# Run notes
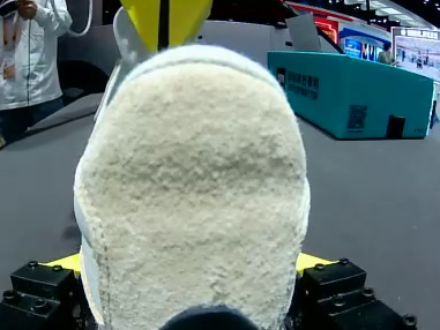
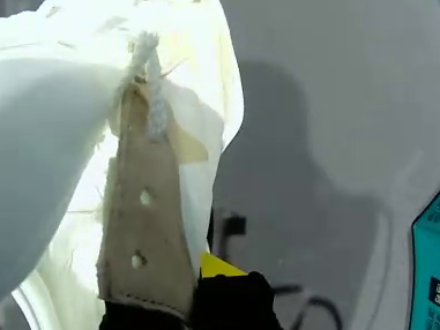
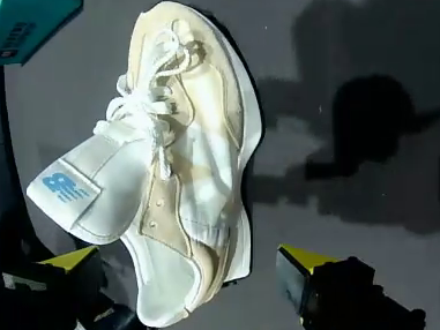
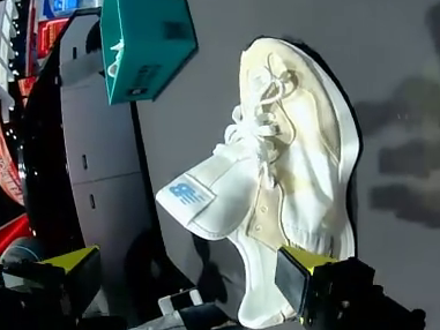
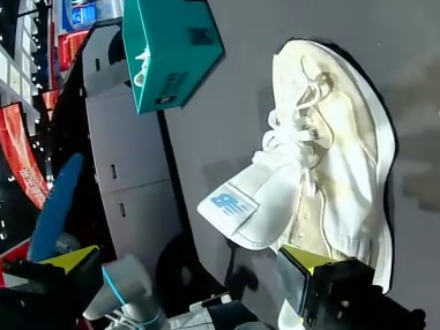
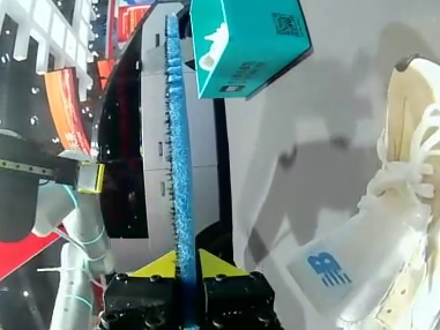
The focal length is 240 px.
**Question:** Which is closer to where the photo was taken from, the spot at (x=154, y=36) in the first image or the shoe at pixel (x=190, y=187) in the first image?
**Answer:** shoe at pixel (x=190, y=187) in the first image

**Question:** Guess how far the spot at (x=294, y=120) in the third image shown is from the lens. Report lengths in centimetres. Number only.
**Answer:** 19.7

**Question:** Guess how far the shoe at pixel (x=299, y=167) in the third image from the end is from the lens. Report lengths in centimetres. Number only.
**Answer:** 19.3

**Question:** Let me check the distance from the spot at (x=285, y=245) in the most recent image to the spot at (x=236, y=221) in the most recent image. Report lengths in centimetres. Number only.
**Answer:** 43.5

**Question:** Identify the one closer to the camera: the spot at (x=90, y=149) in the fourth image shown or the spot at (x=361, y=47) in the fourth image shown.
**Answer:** spot at (x=361, y=47) in the fourth image shown

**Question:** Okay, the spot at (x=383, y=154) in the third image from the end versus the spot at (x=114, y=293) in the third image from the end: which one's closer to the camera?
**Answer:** spot at (x=383, y=154) in the third image from the end

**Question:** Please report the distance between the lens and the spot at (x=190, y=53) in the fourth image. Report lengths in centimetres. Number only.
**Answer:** 45.0

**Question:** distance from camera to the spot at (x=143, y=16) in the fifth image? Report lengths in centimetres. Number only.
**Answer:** 36.9

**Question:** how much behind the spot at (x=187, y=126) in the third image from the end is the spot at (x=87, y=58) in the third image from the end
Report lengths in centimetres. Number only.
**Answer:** 15.2

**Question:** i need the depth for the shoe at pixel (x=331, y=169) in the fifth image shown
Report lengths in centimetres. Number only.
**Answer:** 18.4

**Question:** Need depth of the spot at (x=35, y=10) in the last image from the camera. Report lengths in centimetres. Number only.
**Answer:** 446.0

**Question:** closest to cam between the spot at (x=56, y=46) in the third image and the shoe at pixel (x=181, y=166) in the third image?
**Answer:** shoe at pixel (x=181, y=166) in the third image

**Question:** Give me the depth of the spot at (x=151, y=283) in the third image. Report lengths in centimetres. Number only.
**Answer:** 20.3

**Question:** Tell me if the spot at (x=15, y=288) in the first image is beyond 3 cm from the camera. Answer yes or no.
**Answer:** yes

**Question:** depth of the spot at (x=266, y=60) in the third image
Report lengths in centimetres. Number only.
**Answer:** 19.4

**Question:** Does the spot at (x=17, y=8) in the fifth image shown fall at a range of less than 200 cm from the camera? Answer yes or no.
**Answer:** no

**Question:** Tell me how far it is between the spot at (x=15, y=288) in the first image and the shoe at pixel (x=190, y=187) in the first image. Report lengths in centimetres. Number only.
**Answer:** 7.1

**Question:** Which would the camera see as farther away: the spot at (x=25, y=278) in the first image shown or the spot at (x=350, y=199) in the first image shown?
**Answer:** spot at (x=350, y=199) in the first image shown

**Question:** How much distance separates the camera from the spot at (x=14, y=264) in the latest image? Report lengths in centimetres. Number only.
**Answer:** 350.8

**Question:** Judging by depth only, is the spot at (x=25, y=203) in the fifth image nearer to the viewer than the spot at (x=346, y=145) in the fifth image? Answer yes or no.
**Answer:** no

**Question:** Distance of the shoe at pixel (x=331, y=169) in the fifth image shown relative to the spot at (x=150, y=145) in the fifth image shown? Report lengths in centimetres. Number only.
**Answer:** 252.2

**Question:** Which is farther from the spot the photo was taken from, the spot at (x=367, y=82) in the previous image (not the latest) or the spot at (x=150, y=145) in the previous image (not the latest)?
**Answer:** spot at (x=150, y=145) in the previous image (not the latest)

